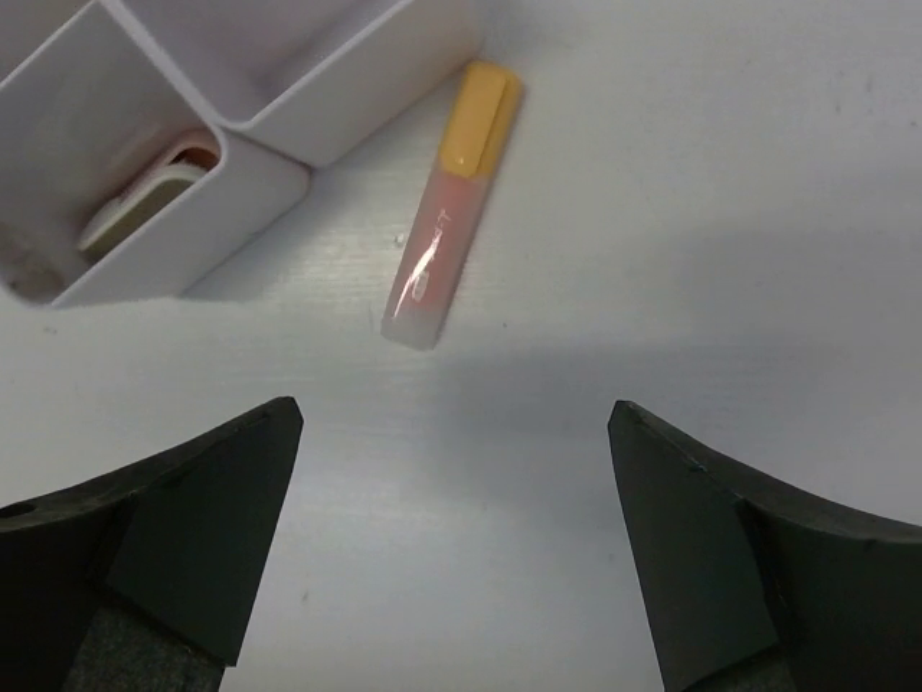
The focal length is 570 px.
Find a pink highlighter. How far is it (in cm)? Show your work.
Position in the image: (487, 101)
Endpoints: (404, 343), (499, 68)
Span in the image = √((499 - 404)² + (343 - 68)²) = 291 px
Real span ≈ 11.7 cm
Depth = focal length × real span / span in the image = 570 × 11.7 / 291 = 22.9 cm
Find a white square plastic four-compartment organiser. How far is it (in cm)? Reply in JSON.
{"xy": [267, 85], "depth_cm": 23.2}
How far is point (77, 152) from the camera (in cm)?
20.0
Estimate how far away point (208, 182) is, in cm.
18.0
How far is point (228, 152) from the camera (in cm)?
17.6
